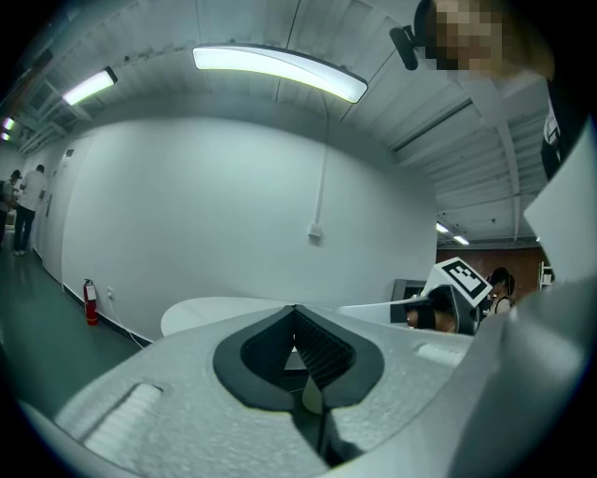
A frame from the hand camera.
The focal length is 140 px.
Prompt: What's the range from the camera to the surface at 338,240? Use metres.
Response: approximately 1.111 meters

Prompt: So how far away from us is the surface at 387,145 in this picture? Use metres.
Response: approximately 1.334 meters

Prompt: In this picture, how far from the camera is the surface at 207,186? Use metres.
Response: approximately 0.918 meters

